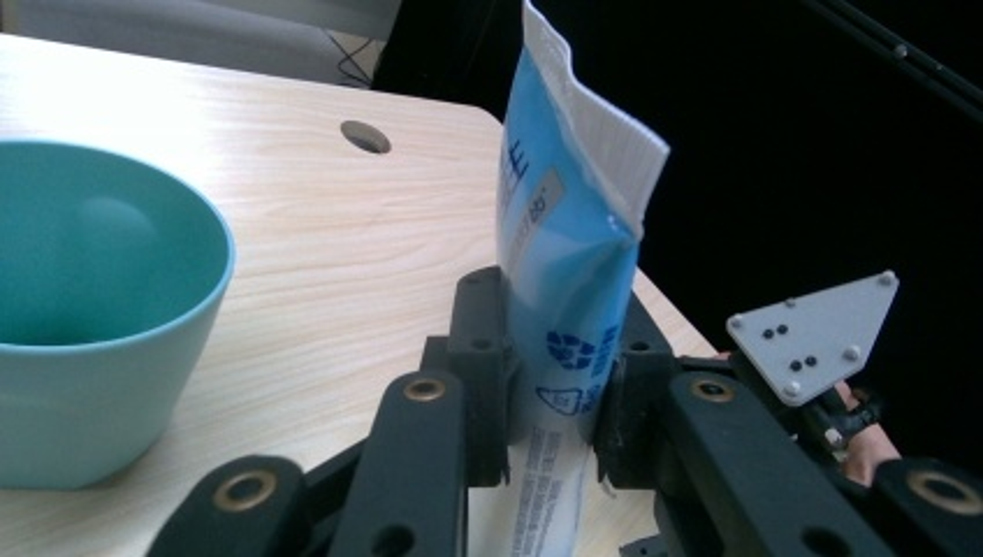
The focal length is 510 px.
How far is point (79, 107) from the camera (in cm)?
31.7
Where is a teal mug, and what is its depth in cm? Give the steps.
Position in the image: (117, 247)
Edges: (117, 154), (117, 469)
Size in the image = 469 - 154 = 315 px
Actual size ≈ 11.7 cm
Distance = focal length × actual size / size in the image = 510 × 11.7 / 315 = 18.9 cm
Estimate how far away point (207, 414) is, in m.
0.231
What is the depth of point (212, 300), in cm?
15.5
